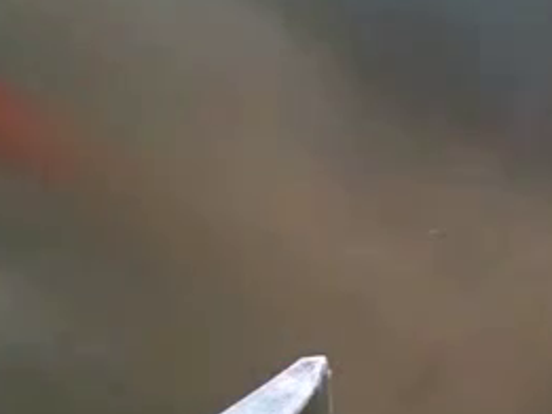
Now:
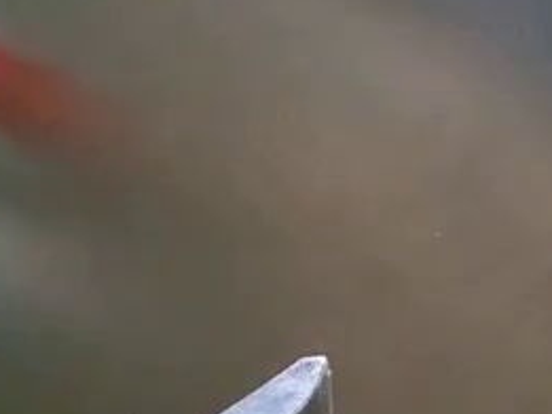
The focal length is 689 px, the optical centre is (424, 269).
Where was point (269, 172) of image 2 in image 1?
[253, 184]
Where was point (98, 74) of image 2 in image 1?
[74, 95]
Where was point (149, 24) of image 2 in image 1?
[127, 44]
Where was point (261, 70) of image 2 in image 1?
[243, 85]
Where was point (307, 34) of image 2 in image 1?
[290, 48]
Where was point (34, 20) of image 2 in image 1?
[8, 44]
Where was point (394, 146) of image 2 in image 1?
[381, 154]
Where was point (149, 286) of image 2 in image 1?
[126, 306]
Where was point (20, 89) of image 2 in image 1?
out of view
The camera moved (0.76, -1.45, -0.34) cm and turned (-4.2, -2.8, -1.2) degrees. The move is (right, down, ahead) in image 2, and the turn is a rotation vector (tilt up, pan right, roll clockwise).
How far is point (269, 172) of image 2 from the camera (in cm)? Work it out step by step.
Match in image 1: (253, 184)
Lens distortion: small
Corrected for the turn = (253, 184) rotated by (4.2, 2.8, 1.2) degrees = (289, 130)
Shift in y = 130 - 172 = -42 px
Pixels from centre = 130 - 269 = -139 px
Depth = (focal length * move down - pixels from centre * move ahead) / shift = (689 * (-1.45) - (-139) * (-0.34)) / (-42) = (-999.05 - 47.26) / (-42) = -1046.31 / (-42) = 24.9 cm
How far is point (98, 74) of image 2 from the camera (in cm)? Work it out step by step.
Match in image 1: (74, 95)
Lens distortion: small
Corrected for the turn = (74, 95) rotated by (4.2, 2.8, 1.2) degrees = (113, 38)
Shift in y = 38 - 74 = -36 px
Pixels from centre = 38 - 269 = -231 px
Depth = (focal length * move down - pixels from centre * move ahead) / shift = (689 * (-1.45) - (-231) * (-0.34)) / (-36) = (-999.05 - 78.54) / (-36) = -1077.59 / (-36) = 29.9 cm
